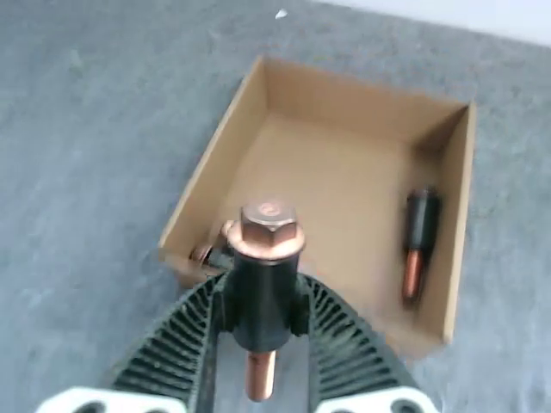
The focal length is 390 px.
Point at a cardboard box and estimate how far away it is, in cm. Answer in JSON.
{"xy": [333, 145], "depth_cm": 29.7}
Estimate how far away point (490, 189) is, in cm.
27.7
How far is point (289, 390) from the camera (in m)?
0.216
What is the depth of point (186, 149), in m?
0.302
